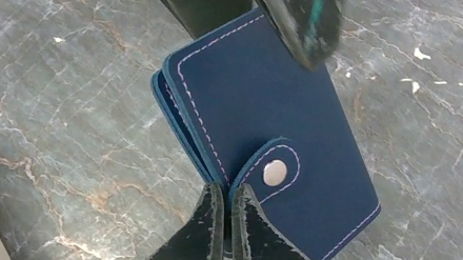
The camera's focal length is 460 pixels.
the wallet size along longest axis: 92 mm
